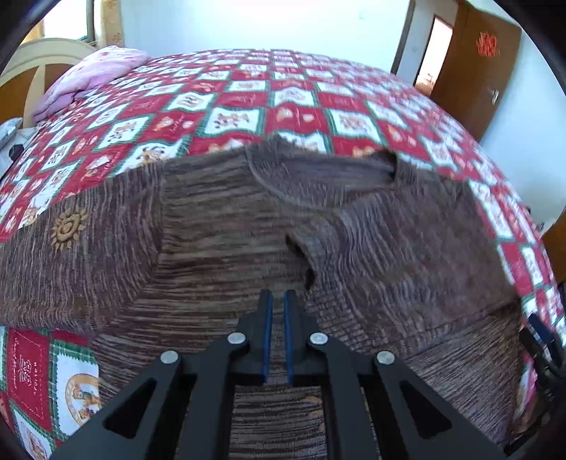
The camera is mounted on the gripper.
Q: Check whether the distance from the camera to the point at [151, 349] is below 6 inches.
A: yes
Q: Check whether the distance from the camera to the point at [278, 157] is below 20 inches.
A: yes
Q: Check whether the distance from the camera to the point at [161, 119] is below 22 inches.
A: yes
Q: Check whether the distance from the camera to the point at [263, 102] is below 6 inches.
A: no
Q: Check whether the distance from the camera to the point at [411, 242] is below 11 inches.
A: yes
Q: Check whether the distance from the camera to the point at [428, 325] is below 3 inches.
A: no
